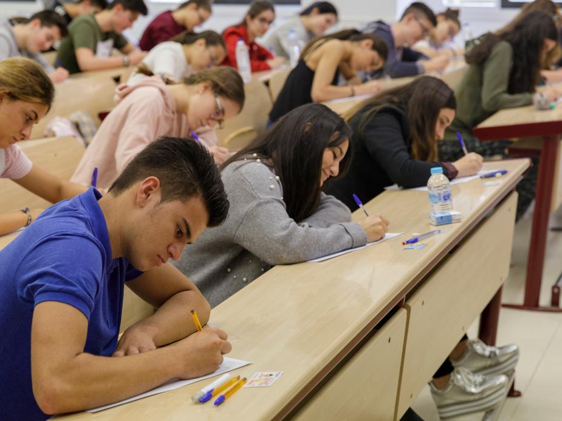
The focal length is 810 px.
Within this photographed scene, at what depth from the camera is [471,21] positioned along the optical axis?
305 inches

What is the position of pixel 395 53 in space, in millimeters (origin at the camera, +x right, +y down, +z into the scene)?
(782, -1070, 5555)

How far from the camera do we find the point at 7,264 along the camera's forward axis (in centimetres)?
121

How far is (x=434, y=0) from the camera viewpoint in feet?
25.5

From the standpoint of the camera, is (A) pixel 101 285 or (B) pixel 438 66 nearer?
(A) pixel 101 285

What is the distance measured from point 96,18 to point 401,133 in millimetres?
3314

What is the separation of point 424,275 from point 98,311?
903mm

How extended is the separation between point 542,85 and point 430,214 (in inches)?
109

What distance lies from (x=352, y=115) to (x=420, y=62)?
2940mm

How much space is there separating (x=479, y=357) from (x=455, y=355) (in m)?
0.08

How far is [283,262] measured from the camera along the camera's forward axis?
190 centimetres

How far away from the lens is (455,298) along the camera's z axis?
2.22 m

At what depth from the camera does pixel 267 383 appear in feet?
4.16

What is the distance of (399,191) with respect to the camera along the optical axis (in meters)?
2.68

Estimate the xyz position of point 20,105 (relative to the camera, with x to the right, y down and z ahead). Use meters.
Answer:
(-0.68, -0.27, 2.10)

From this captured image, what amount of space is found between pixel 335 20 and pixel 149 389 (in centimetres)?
534

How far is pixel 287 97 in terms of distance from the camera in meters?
4.28

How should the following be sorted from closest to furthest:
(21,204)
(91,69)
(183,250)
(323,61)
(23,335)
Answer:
(23,335)
(183,250)
(21,204)
(323,61)
(91,69)

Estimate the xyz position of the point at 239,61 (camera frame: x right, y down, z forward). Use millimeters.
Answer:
(-264, -954, 5194)

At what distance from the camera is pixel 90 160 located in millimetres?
2994

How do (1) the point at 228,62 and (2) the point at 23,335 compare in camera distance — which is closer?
(2) the point at 23,335

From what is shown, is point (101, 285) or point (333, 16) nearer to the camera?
point (101, 285)

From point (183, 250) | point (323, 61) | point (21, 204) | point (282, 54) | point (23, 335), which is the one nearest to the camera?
point (23, 335)
